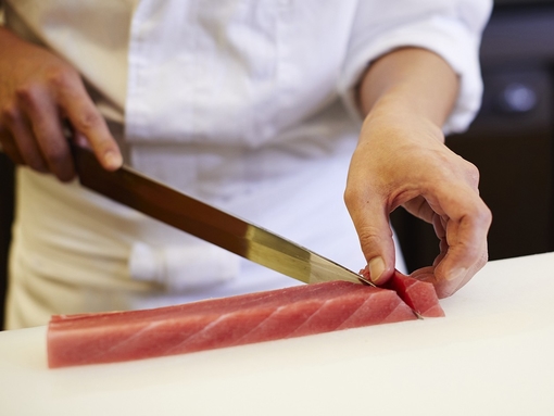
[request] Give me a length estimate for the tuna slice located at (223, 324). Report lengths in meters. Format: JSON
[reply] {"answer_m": 0.234}
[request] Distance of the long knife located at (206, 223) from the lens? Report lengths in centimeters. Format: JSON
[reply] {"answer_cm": 84.4}
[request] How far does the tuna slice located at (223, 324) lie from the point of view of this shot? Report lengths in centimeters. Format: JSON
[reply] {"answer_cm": 72.9}
